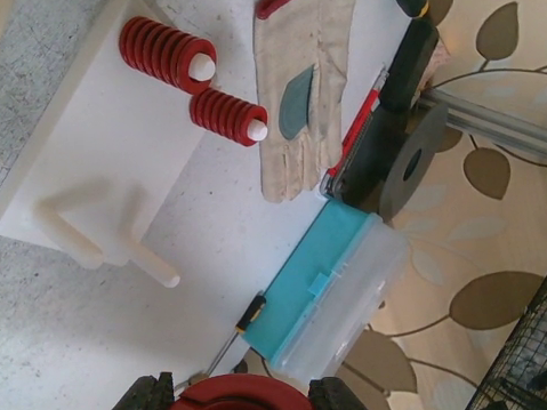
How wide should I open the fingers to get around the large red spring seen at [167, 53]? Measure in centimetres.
The span of the large red spring seen at [167, 53] from edge to edge is 2.8 centimetres.
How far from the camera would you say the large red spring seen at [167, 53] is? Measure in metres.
The camera sees the large red spring seen at [167, 53] at a depth of 0.239 metres.
